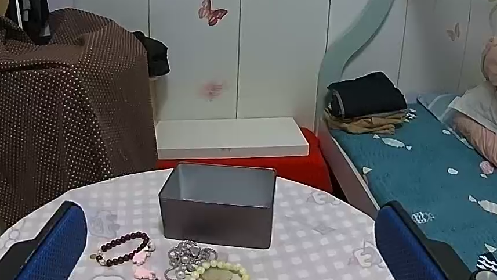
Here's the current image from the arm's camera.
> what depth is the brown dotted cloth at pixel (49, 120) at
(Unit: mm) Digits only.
816
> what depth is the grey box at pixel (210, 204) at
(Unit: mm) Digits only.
419
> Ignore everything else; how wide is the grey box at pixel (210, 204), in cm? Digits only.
13.9
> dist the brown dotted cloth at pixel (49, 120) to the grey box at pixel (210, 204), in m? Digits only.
0.589
